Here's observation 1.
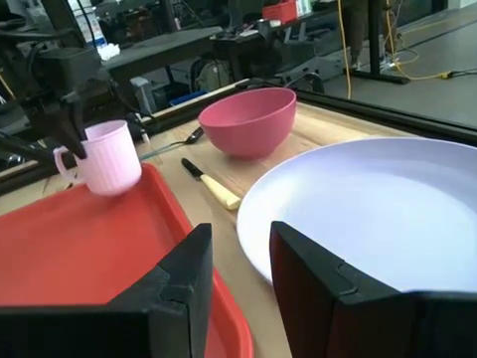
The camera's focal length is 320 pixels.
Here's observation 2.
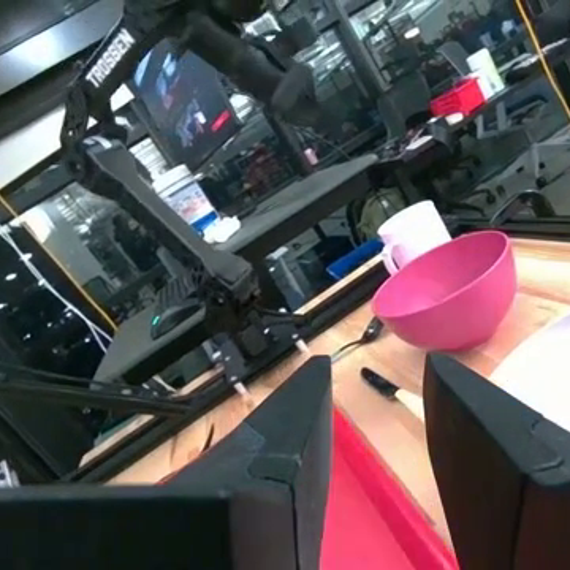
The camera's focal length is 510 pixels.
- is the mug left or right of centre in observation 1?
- left
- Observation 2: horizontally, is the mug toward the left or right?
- right
